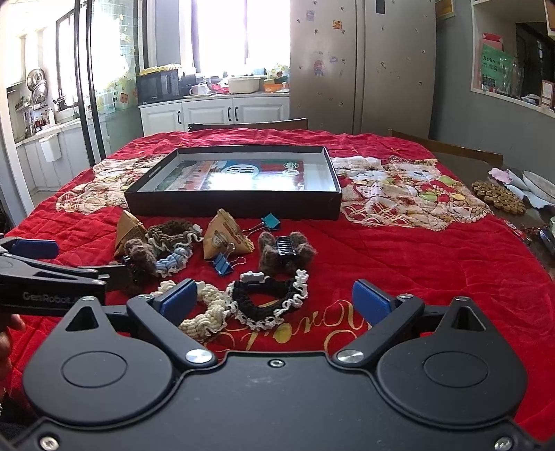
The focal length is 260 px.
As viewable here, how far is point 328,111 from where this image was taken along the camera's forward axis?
4.744 feet

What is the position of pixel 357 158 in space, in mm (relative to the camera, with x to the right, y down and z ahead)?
(177, -131, 535)

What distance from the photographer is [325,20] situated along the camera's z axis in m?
1.148

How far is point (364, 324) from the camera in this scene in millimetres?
200

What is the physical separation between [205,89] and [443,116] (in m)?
1.801

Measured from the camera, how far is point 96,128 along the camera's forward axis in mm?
1589

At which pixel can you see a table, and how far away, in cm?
(433,263), 26.0 cm

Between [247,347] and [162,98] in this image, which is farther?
[162,98]

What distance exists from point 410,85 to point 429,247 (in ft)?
4.691

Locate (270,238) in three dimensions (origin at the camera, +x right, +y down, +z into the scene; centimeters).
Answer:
(-0.6, 2.1, 27.1)

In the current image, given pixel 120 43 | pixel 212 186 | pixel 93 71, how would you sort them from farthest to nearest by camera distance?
pixel 120 43
pixel 93 71
pixel 212 186

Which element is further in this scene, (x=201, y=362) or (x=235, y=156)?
(x=235, y=156)

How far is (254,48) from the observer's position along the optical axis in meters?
1.986

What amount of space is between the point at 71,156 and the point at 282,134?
102.77 inches

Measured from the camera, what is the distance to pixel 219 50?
2039mm

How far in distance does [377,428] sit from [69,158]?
3138 mm

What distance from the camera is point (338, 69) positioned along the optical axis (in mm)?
1301

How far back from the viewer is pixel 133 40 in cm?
173.3
